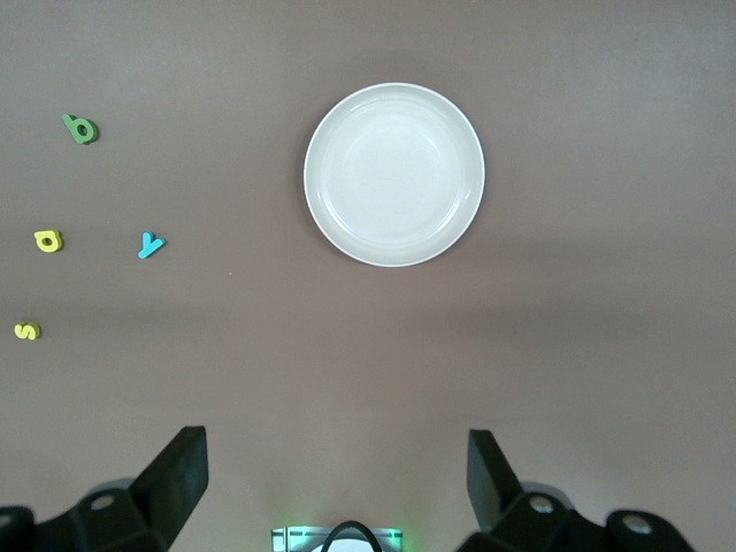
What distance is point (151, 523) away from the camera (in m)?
0.114

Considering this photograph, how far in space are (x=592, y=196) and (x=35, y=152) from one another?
0.637 metres

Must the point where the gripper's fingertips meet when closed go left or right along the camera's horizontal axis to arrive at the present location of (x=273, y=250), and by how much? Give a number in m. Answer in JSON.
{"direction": "left", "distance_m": 0.106}

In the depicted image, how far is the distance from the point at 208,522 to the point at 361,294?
43.1cm

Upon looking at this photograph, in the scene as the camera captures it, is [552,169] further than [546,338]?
No

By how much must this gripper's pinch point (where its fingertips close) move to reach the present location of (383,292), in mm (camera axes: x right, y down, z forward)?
(26, -41, 388)

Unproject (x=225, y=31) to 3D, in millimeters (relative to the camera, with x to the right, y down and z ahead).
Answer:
(-151, -256, 459)

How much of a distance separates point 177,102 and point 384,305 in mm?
328

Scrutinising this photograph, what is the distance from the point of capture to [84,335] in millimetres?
562

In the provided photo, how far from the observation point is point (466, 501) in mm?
654

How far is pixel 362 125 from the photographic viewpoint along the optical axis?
484 mm

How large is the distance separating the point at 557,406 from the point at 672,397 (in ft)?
0.518

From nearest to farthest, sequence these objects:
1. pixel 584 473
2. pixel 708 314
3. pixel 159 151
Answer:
pixel 159 151
pixel 708 314
pixel 584 473

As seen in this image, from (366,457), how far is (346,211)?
13.79 inches

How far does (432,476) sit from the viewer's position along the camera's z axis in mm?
639

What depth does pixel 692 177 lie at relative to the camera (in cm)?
51.6

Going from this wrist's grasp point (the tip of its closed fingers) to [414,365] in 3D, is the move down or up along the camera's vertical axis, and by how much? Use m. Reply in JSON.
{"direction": "down", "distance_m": 0.054}

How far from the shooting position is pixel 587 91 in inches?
19.11

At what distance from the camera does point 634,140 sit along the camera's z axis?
502mm

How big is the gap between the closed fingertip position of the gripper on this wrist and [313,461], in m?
0.512

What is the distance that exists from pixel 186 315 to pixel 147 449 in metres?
0.218

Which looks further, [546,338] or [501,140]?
[546,338]

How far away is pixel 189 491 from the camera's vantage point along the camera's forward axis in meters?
0.136

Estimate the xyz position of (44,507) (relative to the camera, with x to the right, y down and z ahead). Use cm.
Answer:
(-47.6, 33.5, 64.3)

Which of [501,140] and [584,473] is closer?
[501,140]

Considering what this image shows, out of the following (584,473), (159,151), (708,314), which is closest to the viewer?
(159,151)

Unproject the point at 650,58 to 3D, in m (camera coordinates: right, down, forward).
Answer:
(0.302, -0.238, 0.477)
